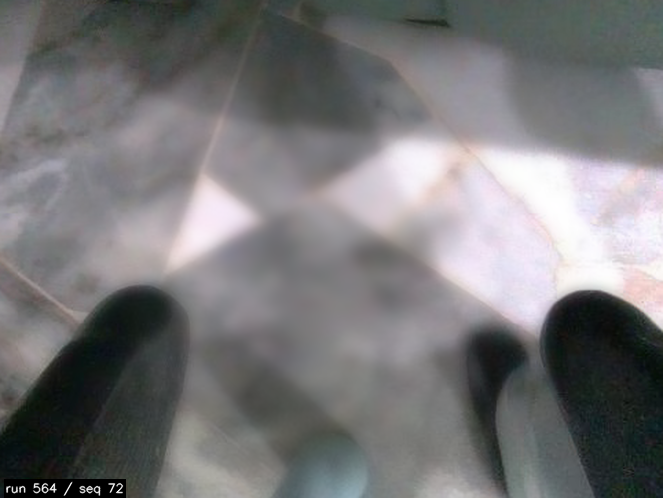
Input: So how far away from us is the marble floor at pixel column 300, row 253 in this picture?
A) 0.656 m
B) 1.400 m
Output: A
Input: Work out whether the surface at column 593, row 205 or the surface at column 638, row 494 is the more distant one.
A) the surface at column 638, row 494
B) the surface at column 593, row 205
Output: B
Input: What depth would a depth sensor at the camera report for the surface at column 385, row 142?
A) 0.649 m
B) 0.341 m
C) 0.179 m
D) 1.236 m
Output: A
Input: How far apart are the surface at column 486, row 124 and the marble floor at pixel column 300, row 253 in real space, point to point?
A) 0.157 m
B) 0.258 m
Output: B
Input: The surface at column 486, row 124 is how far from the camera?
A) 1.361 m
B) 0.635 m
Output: B
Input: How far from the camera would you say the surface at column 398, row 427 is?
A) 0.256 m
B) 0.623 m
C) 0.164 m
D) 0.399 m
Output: B
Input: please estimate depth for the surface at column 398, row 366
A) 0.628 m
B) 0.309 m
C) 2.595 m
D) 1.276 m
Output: A
